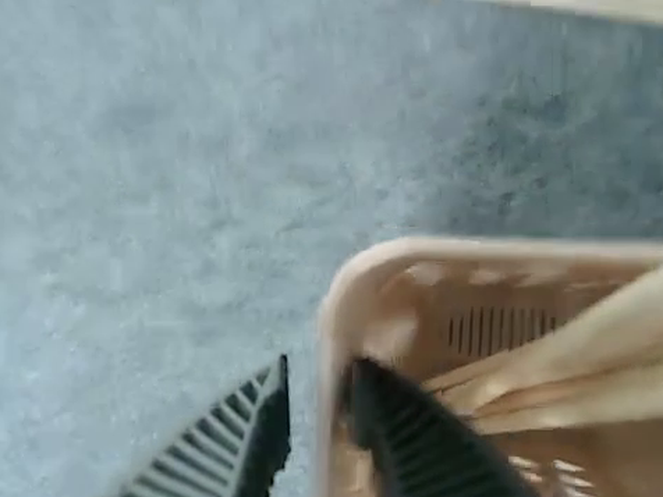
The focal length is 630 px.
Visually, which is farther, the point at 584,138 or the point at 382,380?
the point at 584,138

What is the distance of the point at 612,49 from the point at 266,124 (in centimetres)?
13.5

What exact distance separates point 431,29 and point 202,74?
94mm

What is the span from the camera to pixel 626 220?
0.779ft

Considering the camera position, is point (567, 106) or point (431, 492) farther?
point (567, 106)

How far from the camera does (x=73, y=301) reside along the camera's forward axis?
0.907ft

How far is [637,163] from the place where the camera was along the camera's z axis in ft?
0.78

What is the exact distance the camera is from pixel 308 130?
260 mm

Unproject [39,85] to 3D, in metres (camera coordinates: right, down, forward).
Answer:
(-0.123, -0.069, 0.273)

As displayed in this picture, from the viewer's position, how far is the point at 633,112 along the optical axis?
23.6 cm

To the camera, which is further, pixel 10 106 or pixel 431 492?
pixel 10 106

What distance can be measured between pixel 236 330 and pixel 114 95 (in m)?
0.11

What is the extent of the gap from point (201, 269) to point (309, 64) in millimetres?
95

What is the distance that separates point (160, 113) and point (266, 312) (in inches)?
3.71

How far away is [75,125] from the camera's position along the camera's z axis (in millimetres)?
273

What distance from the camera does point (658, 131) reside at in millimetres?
235

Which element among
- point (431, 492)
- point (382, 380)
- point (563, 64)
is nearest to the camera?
point (431, 492)

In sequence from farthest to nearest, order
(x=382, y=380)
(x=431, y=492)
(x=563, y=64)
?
(x=563, y=64)
(x=382, y=380)
(x=431, y=492)

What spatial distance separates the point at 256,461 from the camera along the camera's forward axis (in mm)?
101

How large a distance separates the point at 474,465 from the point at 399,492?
12mm

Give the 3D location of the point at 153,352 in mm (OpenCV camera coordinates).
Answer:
(-76, 45, 272)

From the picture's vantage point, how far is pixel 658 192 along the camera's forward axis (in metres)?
0.24

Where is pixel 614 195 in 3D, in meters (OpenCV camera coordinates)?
(0.107, -0.020, 0.239)
